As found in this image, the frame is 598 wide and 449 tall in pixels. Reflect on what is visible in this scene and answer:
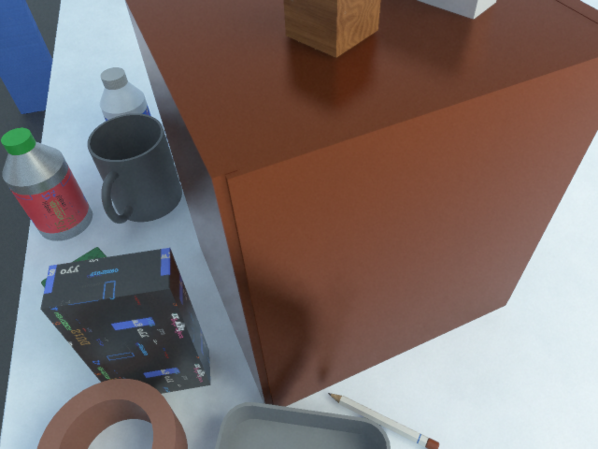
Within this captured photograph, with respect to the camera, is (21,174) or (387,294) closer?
(387,294)

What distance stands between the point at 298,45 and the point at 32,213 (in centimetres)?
41.5

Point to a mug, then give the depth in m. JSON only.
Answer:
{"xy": [139, 176], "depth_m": 0.568}

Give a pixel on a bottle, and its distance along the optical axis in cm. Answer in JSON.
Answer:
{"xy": [45, 186], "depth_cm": 54.6}

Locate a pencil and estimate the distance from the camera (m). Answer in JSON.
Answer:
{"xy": [386, 422], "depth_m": 0.443}

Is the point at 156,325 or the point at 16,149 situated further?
the point at 16,149

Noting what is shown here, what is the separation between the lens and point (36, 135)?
6.477 feet

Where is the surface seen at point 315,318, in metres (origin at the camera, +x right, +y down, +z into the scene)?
(0.012, 0.070, 0.368)

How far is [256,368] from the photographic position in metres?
0.39

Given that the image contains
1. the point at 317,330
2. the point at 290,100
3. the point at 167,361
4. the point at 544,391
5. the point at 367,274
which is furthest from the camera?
the point at 544,391

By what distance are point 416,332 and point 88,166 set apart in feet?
1.64

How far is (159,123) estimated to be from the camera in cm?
58.8

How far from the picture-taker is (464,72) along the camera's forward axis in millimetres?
285

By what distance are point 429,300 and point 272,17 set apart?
26.3cm

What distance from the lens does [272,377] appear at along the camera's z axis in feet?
1.34

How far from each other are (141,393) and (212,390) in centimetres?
7.3

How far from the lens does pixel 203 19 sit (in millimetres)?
339

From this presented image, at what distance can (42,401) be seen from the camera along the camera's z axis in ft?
1.56

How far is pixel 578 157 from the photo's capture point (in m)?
0.36

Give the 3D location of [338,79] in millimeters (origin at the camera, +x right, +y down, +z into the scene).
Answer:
(23, -84, 286)

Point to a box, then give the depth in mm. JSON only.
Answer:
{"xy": [130, 319], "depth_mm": 373}
